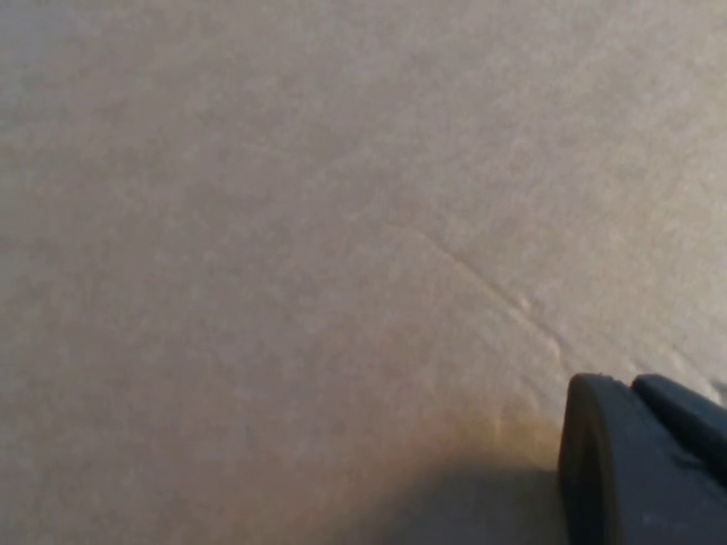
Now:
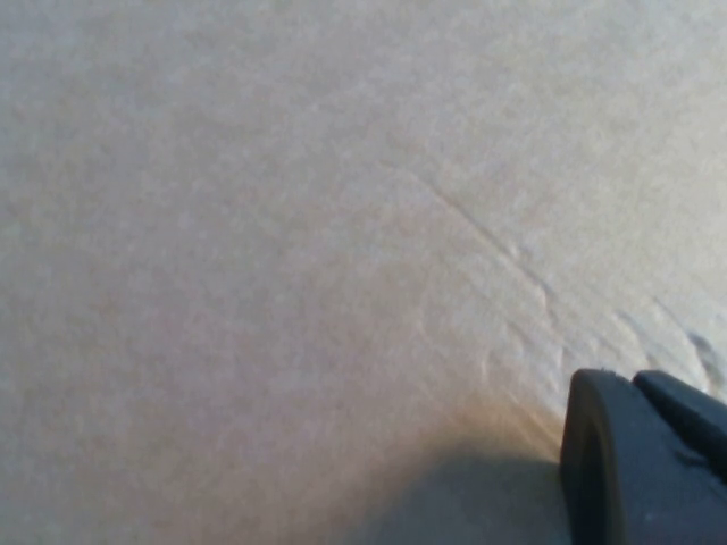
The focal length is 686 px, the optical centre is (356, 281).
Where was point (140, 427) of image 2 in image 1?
[152, 500]
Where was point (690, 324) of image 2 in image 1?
[711, 371]
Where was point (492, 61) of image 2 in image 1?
[495, 118]
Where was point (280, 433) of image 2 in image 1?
[291, 501]
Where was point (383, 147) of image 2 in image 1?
[389, 208]
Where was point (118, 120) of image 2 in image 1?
[133, 200]
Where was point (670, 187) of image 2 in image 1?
[684, 231]
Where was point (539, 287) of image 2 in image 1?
[551, 340]
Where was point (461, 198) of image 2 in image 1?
[469, 254]
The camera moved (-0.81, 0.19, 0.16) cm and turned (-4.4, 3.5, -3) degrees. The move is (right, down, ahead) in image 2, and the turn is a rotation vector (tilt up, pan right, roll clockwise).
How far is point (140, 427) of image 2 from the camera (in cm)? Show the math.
Match in image 1: (152, 500)
Lens distortion: small
Without the rotation = (152, 500) rotated by (4.4, -3.5, 3) degrees = (100, 435)
Shift in x = 100 - 140 = -40 px
Pixels from centre = 100 - 356 = -256 px
Depth = (focal length * move right - pixels from centre * move ahead) / shift = (686 * (-0.81) - (-256) * 0.16) / (-40) = (-555.66 - (-40.96)) / (-40) = -514.7 / (-40) = 12.9 cm
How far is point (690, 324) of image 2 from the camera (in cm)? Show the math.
Match in image 1: (711, 371)
Lens distortion: small
Without the rotation = (711, 371) rotated by (4.4, -3.5, 3) degrees = (653, 333)
Shift in x = 653 - 690 = -37 px
Pixels from centre = 653 - 356 = 297 px
Depth = (focal length * move right - pixels from centre * move ahead) / shift = (686 * (-0.81) - 297 * 0.16) / (-37) = (-555.66 - 47.52) / (-37) = -603.18 / (-37) = 16.3 cm
